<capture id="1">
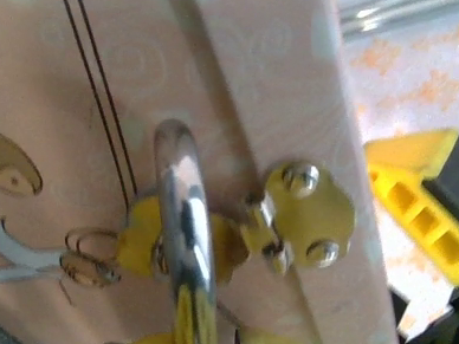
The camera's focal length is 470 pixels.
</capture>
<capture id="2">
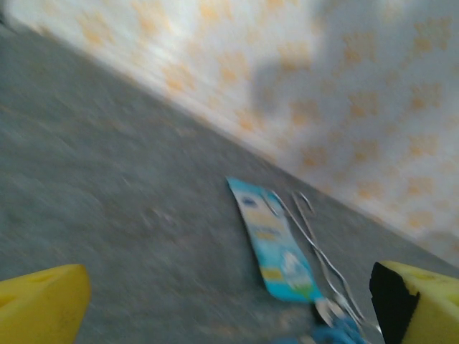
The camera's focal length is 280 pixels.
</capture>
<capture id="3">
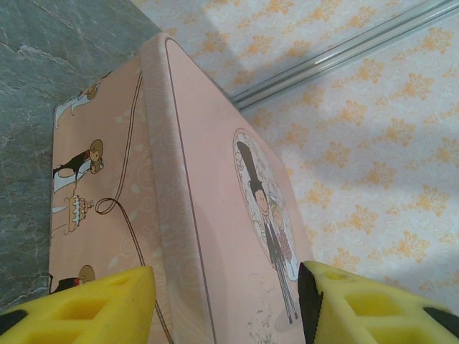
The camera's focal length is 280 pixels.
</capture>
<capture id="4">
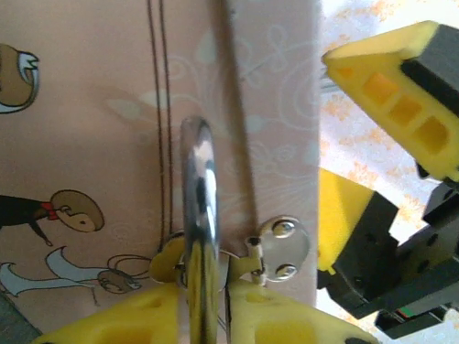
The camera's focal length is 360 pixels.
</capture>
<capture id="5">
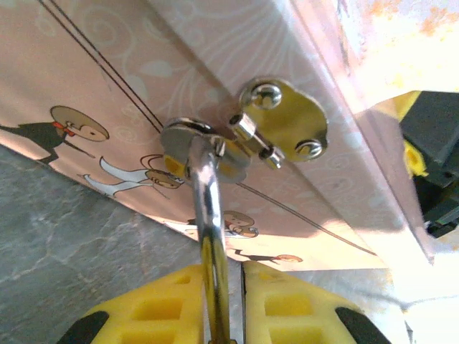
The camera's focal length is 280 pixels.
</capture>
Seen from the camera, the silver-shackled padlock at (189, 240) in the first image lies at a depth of 6.4 centimeters.
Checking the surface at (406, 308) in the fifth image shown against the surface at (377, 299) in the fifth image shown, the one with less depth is the surface at (377, 299) in the fifth image shown.
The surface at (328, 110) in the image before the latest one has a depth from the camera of 67.6 centimeters.
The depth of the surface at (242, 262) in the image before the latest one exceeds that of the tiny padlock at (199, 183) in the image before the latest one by 2.7 centimeters.
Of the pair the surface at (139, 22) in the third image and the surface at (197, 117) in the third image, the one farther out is the surface at (139, 22) in the third image.
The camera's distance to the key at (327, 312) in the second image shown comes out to 31.9 centimeters.
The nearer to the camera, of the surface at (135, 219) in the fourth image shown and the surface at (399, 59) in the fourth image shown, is the surface at (135, 219) in the fourth image shown.
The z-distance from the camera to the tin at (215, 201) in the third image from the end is 12.1 centimeters.
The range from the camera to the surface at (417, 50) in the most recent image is 49.3 centimeters.
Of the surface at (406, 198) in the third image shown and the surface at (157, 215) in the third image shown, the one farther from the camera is the surface at (406, 198) in the third image shown.
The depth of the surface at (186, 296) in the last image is 7.0 centimeters.
